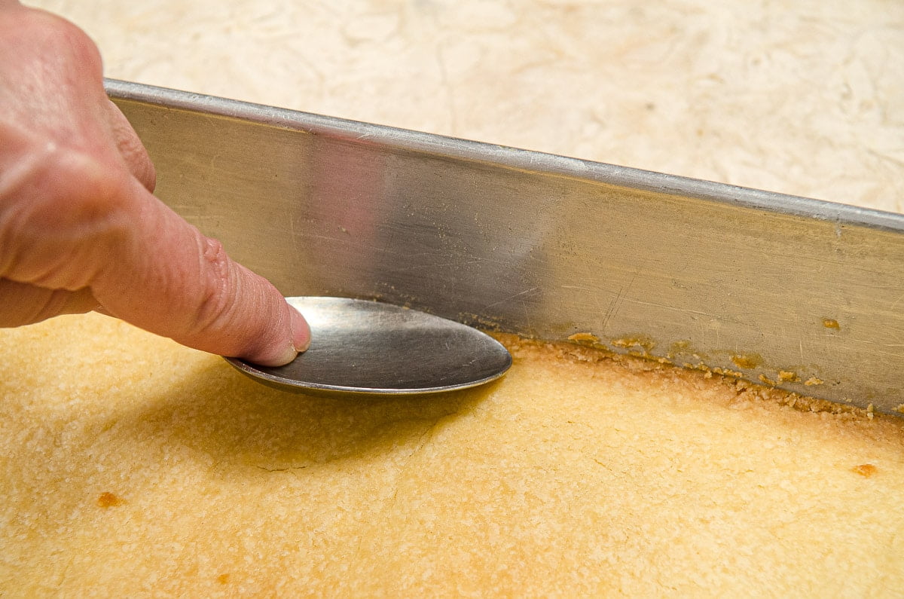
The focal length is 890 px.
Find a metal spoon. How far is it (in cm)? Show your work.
Pixel: (383, 352)
Endpoints: (229, 357), (511, 357)
Span in the image = 511 - 229 = 282 px
True span: about 6.3 cm
Distance from the camera = focal length * true span / span in the image = 890 * 6.3 / 282 = 19.9 cm
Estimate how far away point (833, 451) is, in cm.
18.7
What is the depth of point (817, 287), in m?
0.184
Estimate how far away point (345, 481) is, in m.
0.182
